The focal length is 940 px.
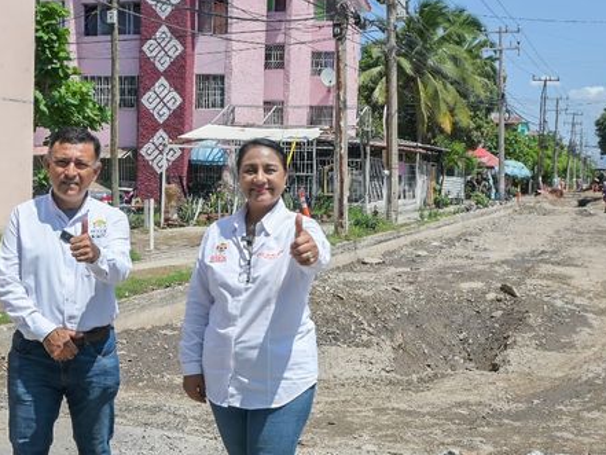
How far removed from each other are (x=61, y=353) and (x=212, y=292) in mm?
638

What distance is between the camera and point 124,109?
36518mm

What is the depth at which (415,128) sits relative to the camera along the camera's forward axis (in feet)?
156

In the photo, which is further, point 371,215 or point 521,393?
point 371,215

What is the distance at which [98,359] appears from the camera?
12.4 ft

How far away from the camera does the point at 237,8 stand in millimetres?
35310

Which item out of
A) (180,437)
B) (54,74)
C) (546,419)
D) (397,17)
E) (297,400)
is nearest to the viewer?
(297,400)

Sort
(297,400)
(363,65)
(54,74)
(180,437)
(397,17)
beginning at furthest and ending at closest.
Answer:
1. (363,65)
2. (397,17)
3. (54,74)
4. (180,437)
5. (297,400)

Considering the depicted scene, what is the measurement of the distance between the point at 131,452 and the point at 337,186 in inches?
700

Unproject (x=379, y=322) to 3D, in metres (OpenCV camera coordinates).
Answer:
(0.96, 1.19, 11.79)

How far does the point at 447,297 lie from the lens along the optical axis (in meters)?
14.0

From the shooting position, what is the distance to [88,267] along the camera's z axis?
3726 millimetres

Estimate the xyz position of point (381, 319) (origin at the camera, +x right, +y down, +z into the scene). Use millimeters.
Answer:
(989, 1166, 11926)

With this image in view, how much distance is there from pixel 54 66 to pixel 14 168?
30.0 feet

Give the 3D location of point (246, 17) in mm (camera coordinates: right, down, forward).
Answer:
(-2125, -7893, 35502)

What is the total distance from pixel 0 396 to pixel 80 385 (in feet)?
12.6

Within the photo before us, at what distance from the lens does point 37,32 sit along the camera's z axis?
2620cm

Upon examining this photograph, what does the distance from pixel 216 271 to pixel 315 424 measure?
386 centimetres

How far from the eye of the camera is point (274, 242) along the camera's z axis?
3.48 metres

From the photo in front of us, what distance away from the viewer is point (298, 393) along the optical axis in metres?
3.48

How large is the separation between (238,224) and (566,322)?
954 centimetres

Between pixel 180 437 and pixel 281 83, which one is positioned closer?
pixel 180 437

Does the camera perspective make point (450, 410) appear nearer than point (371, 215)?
Yes
